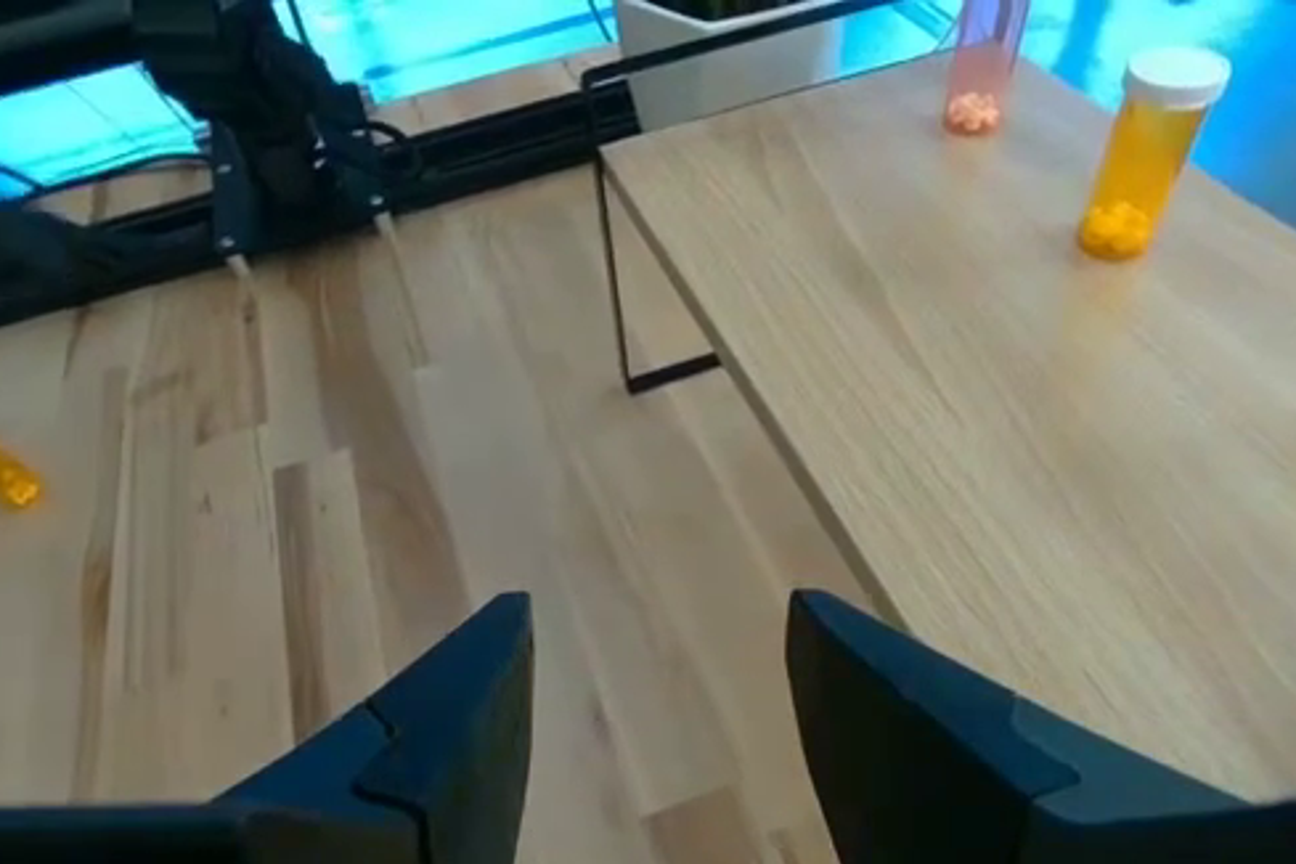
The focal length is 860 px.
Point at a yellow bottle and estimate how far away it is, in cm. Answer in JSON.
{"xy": [1178, 75], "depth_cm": 25.1}
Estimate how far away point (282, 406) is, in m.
0.514
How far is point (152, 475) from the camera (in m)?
0.488
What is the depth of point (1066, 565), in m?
0.220
